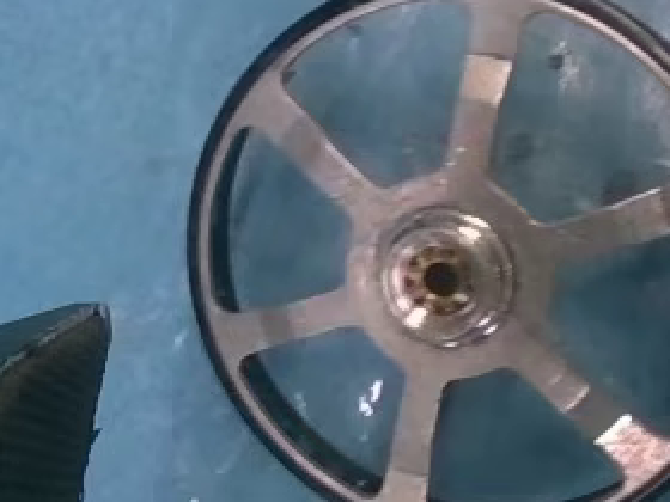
### How much larger is the depth of the point at (206, 443) than that of the point at (350, 268)?
A. 0.8 cm B. 0.4 cm C. 1.7 cm D. 3.4 cm
D.

### How far into the scene is the point at (156, 144), counting from the camera?
A. 35.8 cm B. 17.5 cm C. 51.1 cm D. 25.0 cm
B.

### What distance separates the rotor near (484, 256) from the camera?
A. 6.8 cm B. 12.9 cm
B.

### Please give distance of the rotor near (484, 256) from the point at (350, 268).
A. 1.9 cm B. 0.4 cm C. 0.2 cm D. 0.9 cm
A.

### What is the distance between the camera and the point at (477, 163)?
A. 27.0 cm B. 12.8 cm
B.

